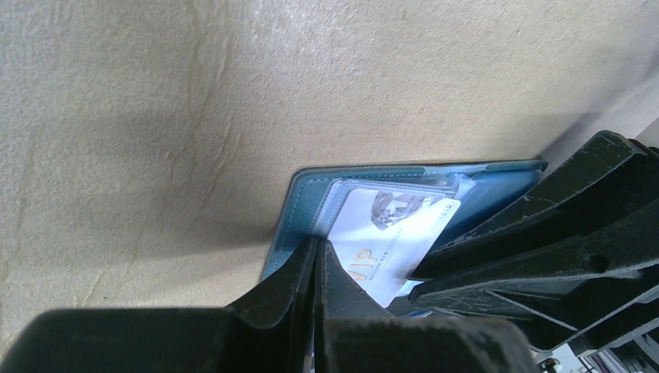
1. how far left-right is the credit card at column 392, row 237 relative to the hand
Roughly is fine.
35 mm right
2. Find the left/right offset of the card holder at column 301, row 203 relative to the tips of the gripper. Roughly is fine.
4 mm left
3. How deep is the credit card at column 392, row 237 relative to the fingertips, in the gripper's pointing direction? Roughly is fine.
5 mm
